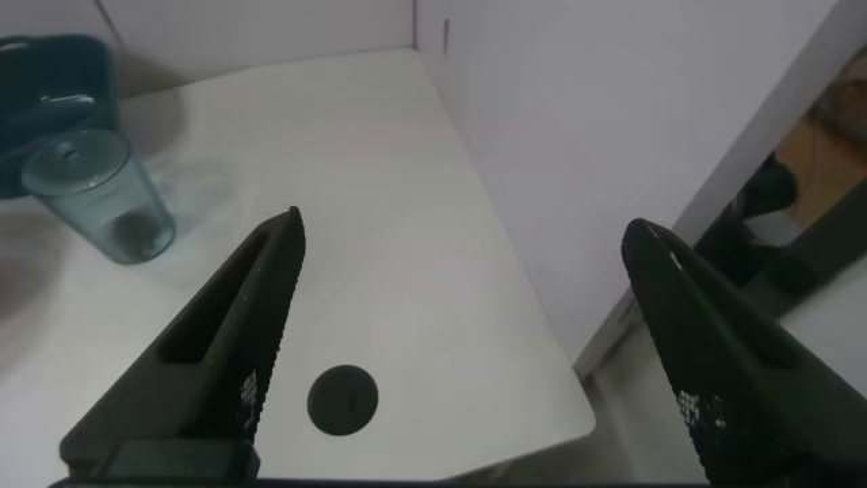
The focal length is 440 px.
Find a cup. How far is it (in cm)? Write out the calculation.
Position in the image: (100, 193)
Edge pixels: (75, 229), (133, 159)
Size in the image = sqrt((133 - 75)^2 + (229 - 159)^2) = 91 px
True size ≈ 7.7 cm
Distance from the camera = focal length * true size / size in the image = 440 * 7.7 / 91 = 37.2 cm
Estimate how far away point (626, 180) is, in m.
0.285
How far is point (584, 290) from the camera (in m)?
0.355
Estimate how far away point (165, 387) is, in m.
0.072
